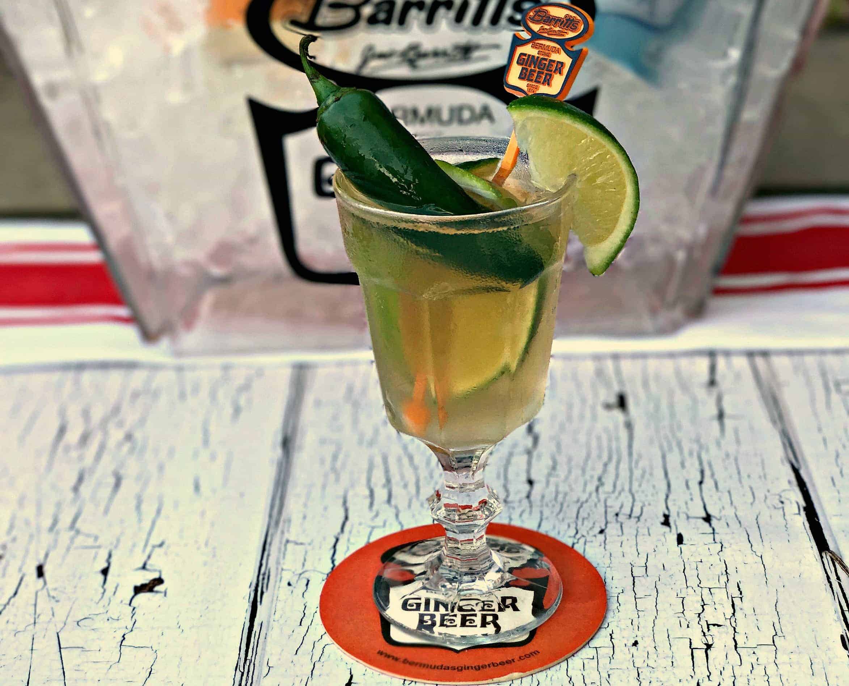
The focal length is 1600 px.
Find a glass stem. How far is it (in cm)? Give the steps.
Position in the image: (464, 519)
Opposite edges: (464, 451), (468, 592)
Size in the image = sqrt((468 - 464)**2 + (592 - 451)**2) = 141 px
Real size ~ 5.0 cm
Distance from the camera = focal length * real size / size in the image = 1600 * 5.0 / 141 = 56.7 cm
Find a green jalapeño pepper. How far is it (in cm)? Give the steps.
Position in the image: (411, 182)
Opposite edges: (300, 59), (525, 283)
Size in the image = sqrt((525 - 300)**2 + (283 - 59)**2) = 317 px
Real size ~ 9.9 cm
Distance from the camera = focal length * real size / size in the image = 1600 * 9.9 / 317 = 50.0 cm
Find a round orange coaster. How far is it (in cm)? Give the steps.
Position in the image: (471, 661)
Opposite edges: (321, 618), (604, 615)
Size in the image = sqrt((604 - 321)**2 + (618 - 615)**2) = 283 px
Real size ~ 9.9 cm
Distance from the camera = focal length * real size / size in the image = 1600 * 9.9 / 283 = 56.0 cm
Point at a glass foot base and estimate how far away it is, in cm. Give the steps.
Position in the image: (467, 592)
Opposite edges: (374, 592), (562, 592)
Size in the image = 562 - 374 = 188 px
Real size ~ 6.8 cm
Distance from the camera = focal length * real size / size in the image = 1600 * 6.8 / 188 = 57.9 cm
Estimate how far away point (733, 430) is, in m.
0.69
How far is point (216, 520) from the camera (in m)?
0.64
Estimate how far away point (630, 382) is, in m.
0.75
